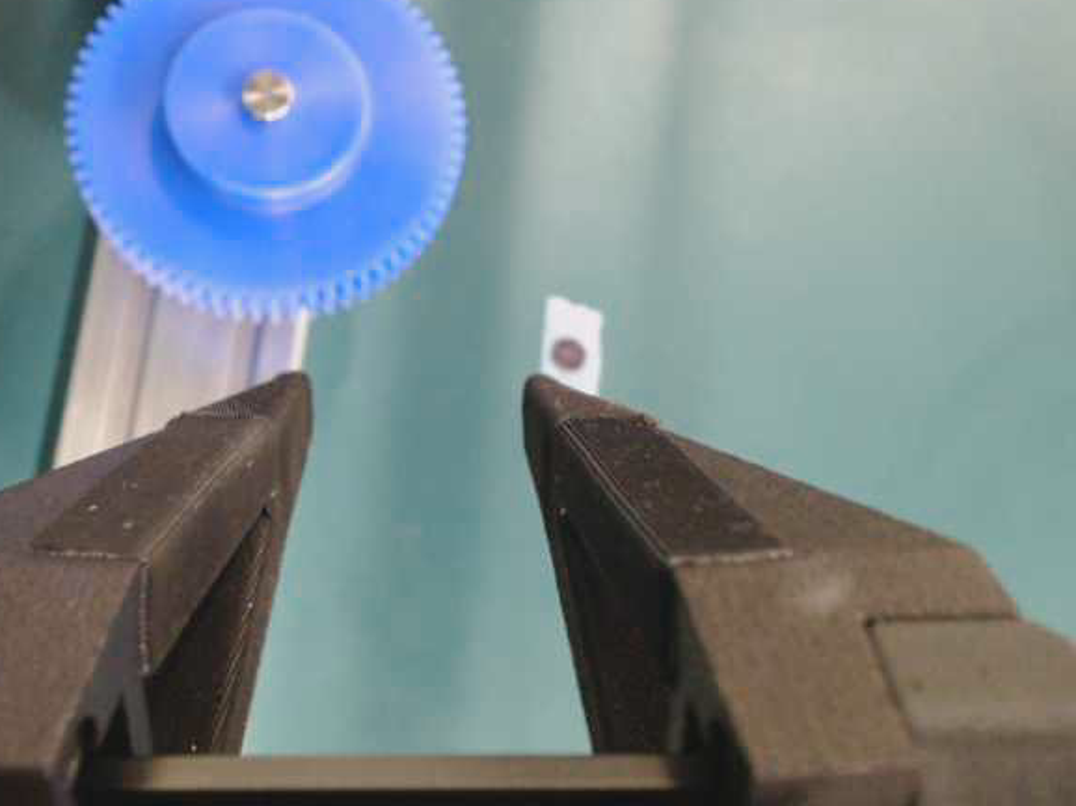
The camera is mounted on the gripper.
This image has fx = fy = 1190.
From the image, the width of the shaft is estimated at 12 millimeters.
The estimated depth of the shaft from the camera is 273 millimeters.
